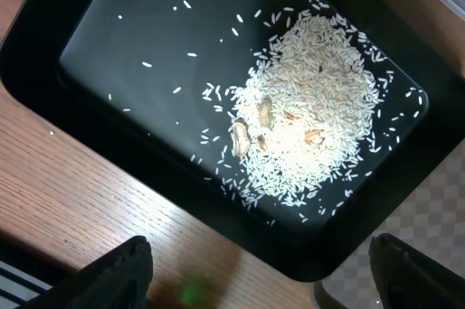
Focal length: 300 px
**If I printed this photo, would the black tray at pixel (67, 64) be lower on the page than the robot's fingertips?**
No.

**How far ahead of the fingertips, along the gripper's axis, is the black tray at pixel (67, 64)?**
~5.9in.

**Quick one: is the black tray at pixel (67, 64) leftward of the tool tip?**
Yes.

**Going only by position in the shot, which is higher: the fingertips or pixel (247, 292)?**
The fingertips.

